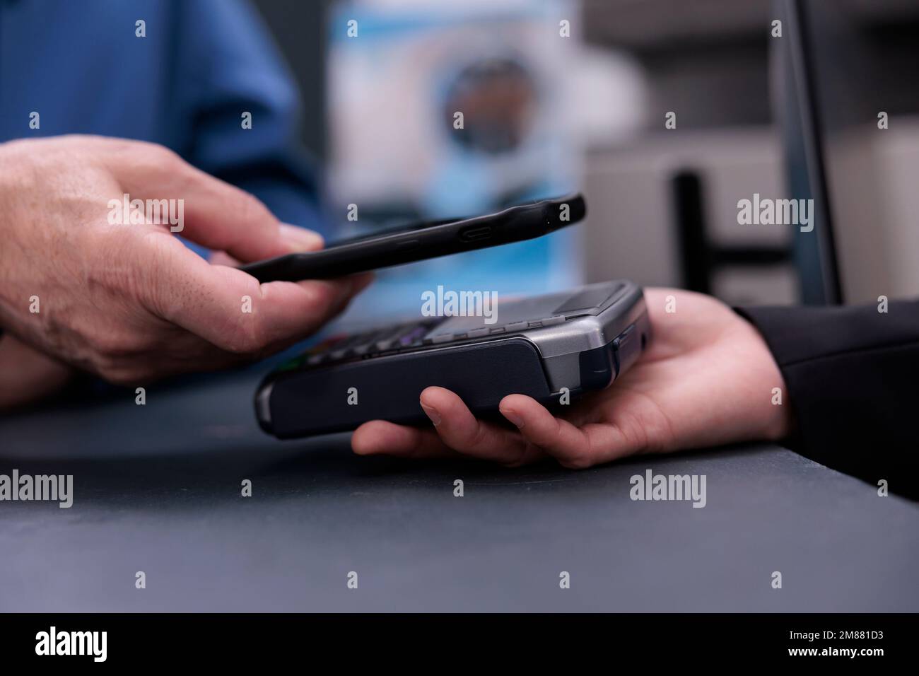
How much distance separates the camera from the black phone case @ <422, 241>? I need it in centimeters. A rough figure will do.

45 cm.

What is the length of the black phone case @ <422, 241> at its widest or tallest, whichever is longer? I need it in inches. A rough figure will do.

6 in.

